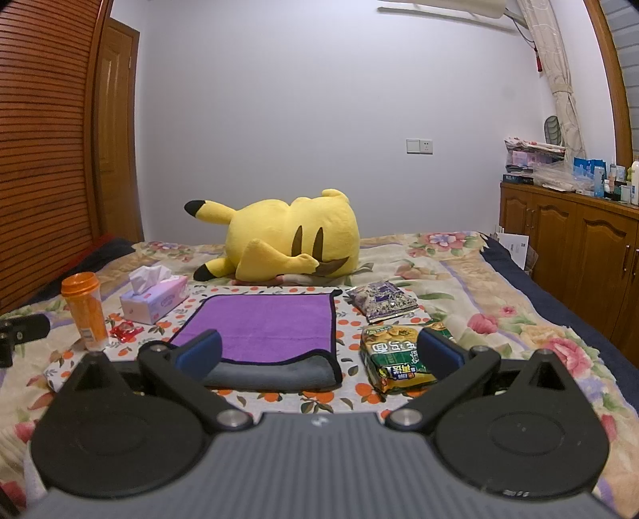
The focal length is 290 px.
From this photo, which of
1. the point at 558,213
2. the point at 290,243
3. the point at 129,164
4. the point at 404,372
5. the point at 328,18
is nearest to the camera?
the point at 404,372

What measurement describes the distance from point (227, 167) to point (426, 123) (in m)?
1.32

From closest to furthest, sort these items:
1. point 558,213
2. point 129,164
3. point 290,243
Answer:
point 290,243
point 558,213
point 129,164

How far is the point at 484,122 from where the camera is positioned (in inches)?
63.08

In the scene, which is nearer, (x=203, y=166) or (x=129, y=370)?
(x=129, y=370)

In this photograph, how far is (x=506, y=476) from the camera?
33 mm

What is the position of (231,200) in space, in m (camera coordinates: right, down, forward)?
(-0.604, -0.409, 1.889)

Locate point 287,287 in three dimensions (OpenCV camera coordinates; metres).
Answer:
(-0.085, 0.065, 0.739)

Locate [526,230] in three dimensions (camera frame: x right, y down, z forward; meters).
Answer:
(1.217, -0.180, 1.440)

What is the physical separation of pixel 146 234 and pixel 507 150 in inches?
106.98

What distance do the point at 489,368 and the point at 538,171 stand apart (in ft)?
5.85

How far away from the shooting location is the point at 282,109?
1693 mm

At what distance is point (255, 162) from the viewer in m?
1.80

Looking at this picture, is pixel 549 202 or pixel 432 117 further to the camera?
pixel 432 117

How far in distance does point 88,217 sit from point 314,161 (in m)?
1.33

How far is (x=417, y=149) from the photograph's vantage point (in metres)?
1.71

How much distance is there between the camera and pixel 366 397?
0.35 metres

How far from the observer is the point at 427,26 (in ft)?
4.70

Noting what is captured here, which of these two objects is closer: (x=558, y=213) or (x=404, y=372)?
(x=404, y=372)

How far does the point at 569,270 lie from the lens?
1.04 m

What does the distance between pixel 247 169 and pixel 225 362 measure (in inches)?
64.18

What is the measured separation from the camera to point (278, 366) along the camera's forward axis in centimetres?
40.5

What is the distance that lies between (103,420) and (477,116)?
214.3cm
